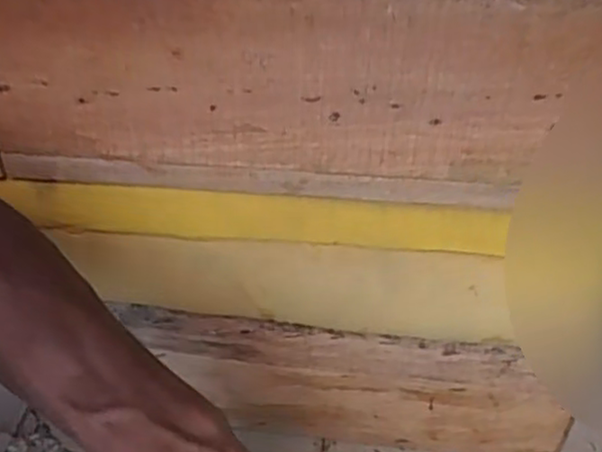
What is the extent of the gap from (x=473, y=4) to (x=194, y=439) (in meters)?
0.282

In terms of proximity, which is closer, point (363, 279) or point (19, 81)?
point (19, 81)

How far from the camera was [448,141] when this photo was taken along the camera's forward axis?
0.468 metres

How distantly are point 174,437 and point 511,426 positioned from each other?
406mm

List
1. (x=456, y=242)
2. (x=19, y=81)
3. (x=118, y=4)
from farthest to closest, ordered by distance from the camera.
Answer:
1. (x=456, y=242)
2. (x=19, y=81)
3. (x=118, y=4)

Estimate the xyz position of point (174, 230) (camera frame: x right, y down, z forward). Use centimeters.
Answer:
(-9.2, 0.4, 52.3)

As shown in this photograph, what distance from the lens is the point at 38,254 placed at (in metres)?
0.349

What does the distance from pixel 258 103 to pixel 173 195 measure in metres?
0.098

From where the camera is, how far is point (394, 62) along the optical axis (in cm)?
43.3

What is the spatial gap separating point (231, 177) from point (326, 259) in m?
0.092

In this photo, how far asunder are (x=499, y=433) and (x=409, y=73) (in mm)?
364

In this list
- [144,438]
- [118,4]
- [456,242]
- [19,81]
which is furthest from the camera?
[456,242]

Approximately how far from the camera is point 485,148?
469mm

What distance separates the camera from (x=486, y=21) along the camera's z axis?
415 mm

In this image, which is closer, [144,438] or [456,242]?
[144,438]

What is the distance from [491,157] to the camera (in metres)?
0.473

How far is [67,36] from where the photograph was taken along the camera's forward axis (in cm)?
43.0

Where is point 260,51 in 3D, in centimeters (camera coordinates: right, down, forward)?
(-2.3, -10.2, 43.1)

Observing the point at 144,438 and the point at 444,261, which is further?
the point at 444,261

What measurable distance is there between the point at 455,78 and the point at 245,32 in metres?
0.130

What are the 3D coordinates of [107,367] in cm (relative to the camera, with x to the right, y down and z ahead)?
(-9.0, 6.6, 33.1)

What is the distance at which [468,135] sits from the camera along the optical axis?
46.4cm

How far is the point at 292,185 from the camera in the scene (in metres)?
0.496
